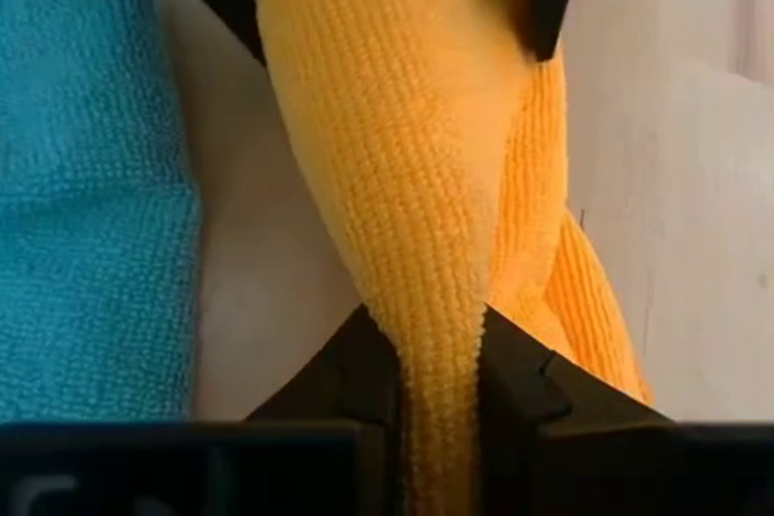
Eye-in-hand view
Question: If the blue towel at pixel column 14, row 210 were pushed to the left in the image, would it end up nearer the photo's centre?
A. yes
B. no
Answer: B

Question: Pushing the blue towel at pixel column 14, row 210 from its left side in the image, would it travel toward the edge or the middle of the photo?
A. the edge
B. the middle
Answer: B

